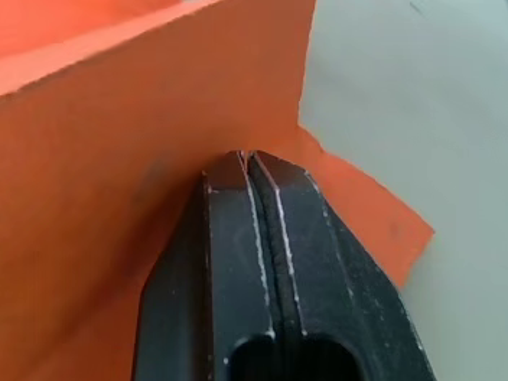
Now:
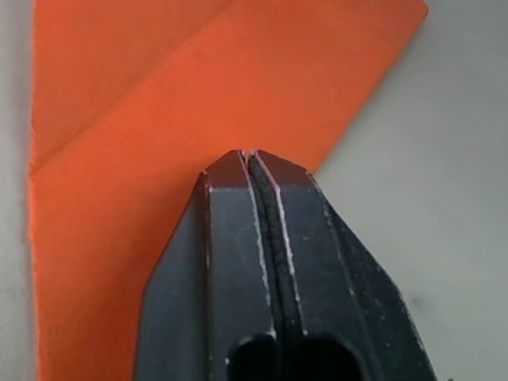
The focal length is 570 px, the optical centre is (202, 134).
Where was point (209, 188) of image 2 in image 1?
on the gripper
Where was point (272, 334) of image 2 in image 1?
on the gripper
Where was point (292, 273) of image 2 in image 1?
on the gripper
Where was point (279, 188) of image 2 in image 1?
on the gripper
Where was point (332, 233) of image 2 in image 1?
on the gripper
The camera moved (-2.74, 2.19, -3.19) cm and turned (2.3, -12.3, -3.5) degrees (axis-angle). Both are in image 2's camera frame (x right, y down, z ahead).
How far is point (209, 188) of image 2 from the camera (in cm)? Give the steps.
In image 1: it moves with the camera, so can't triangulate
Estimated depth ≈ 7.4 cm
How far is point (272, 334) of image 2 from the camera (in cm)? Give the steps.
In image 1: it moves with the camera, so can't triangulate
Estimated depth ≈ 5.7 cm
